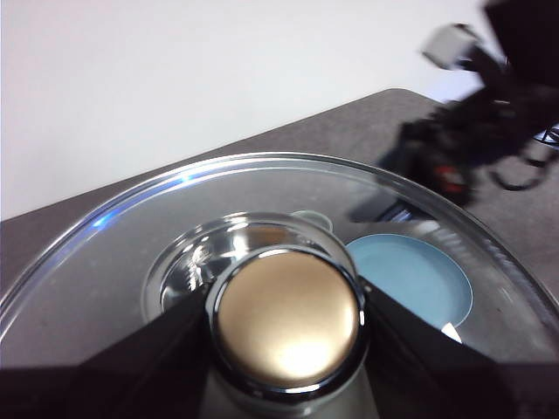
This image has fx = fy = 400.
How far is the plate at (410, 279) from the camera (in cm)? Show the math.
Actual size: about 19.3 cm
Edge pixels: (364, 237), (470, 311)
Apparent size = sqrt((470 - 364)^2 + (311 - 237)^2) = 129 px
Depth = focal length * actual size / apparent size = 400 * 19.3 / 129 = 59.8 cm
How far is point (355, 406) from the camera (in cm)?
11.6
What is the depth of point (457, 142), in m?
0.35
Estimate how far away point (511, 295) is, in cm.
20.7
